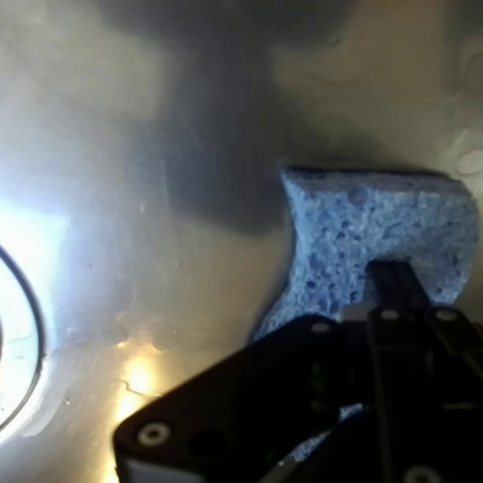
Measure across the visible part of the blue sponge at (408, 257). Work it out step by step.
True size ≈ 6.5 cm
Endpoints: (292, 254), (472, 260)
Size in pixels = √((472 - 292)² + (260 - 254)²) = 180 px
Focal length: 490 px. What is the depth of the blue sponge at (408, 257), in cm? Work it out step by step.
Distance = focal length · true size / size in pixels = 490 · 6.5 / 180 = 17.7 cm
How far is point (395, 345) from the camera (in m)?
0.107
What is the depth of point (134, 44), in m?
0.137
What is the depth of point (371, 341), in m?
0.112
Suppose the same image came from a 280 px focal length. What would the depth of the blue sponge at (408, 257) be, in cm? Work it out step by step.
Distance = focal length · true size / size in pixels = 280 · 6.5 / 180 = 10.1 cm
